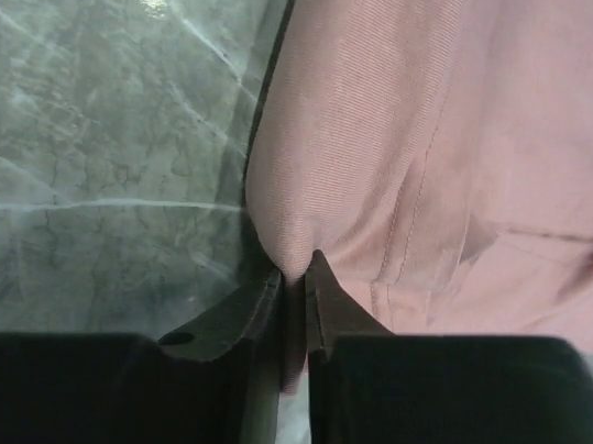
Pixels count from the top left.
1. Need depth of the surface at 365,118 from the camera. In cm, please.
approximately 14 cm
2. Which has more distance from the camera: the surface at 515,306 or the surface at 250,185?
the surface at 515,306
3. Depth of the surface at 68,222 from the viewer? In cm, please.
approximately 11 cm
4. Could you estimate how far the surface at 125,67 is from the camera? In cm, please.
approximately 11 cm
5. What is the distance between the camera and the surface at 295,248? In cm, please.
approximately 13 cm
